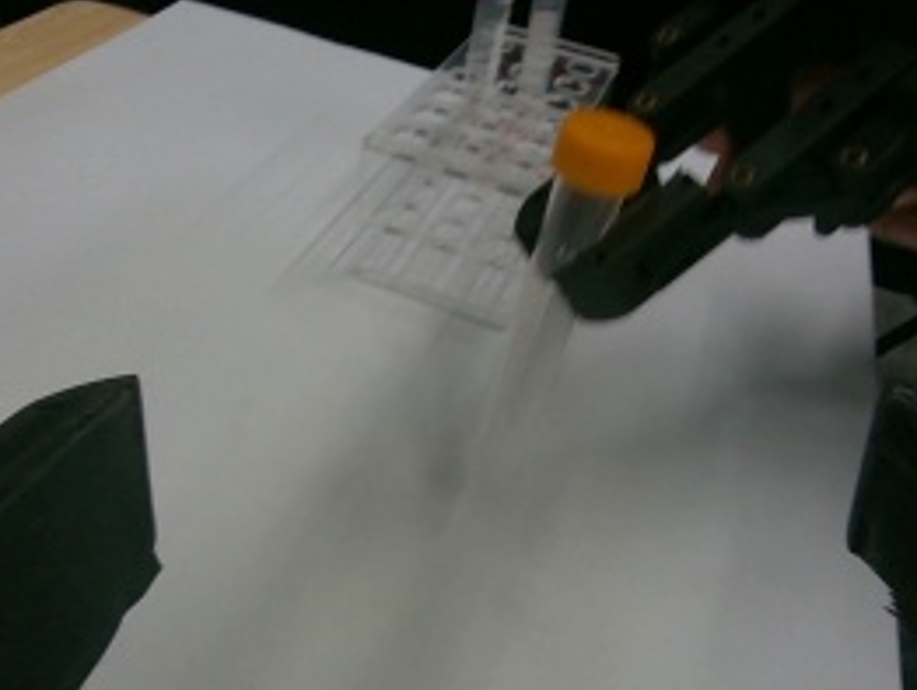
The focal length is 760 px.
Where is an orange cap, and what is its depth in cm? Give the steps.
Position in the image: (607, 145)
Edges: (557, 136), (647, 166)
Apparent size = sqrt((647 - 557)^2 + (166 - 136)^2) = 95 px
Physical size ≈ 2.1 cm
Depth = focal length * physical size / apparent size = 760 * 2.1 / 95 = 16.8 cm
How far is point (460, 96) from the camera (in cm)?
35.7
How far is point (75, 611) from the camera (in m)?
0.073
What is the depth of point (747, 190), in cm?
16.7
